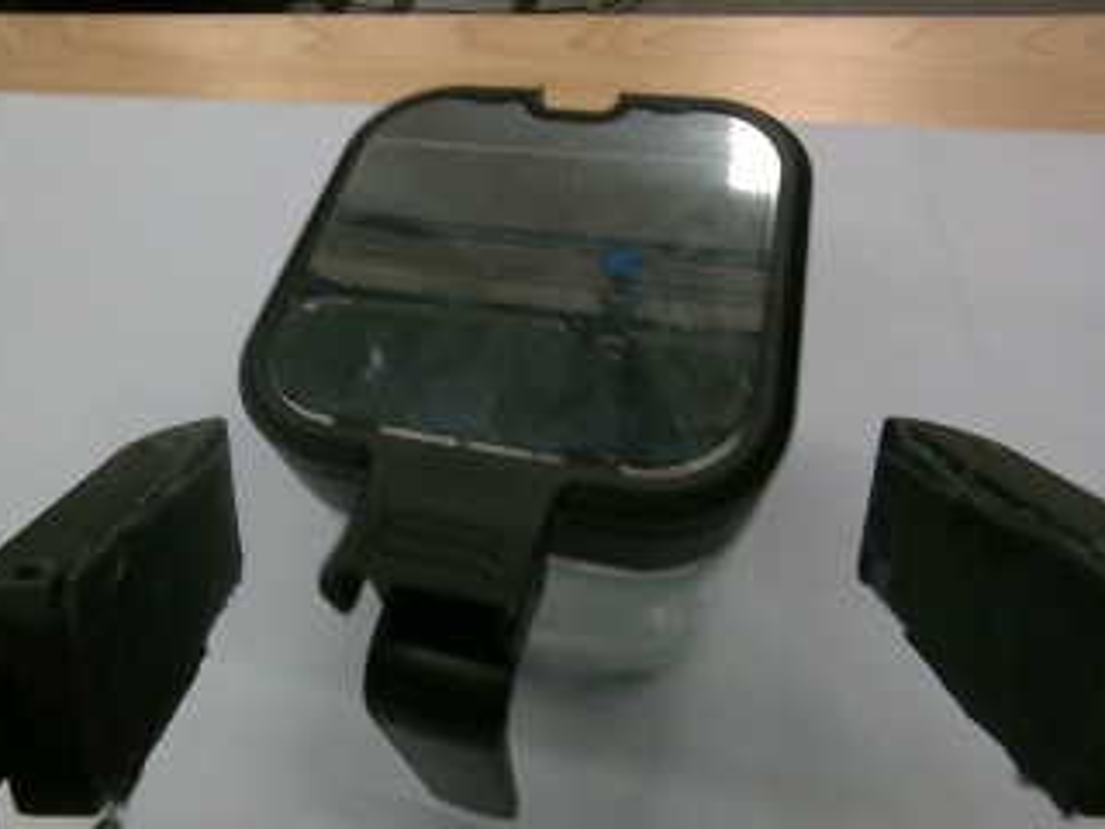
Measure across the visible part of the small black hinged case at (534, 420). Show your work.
Real size: about 7.3 cm
Edge pixels: (279, 284), (736, 528)
Size in the image = sqrt((736 - 279)^2 + (528 - 284)^2) = 518 px
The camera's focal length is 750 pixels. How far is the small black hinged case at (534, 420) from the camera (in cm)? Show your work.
Depth = focal length * real size / size in the image = 750 * 7.3 / 518 = 10.6 cm
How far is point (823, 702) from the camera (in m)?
0.151
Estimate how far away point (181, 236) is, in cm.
25.0
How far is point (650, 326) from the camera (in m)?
0.100
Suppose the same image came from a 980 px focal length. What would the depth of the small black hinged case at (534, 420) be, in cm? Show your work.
Depth = focal length * real size / size in the image = 980 * 7.3 / 518 = 13.8 cm
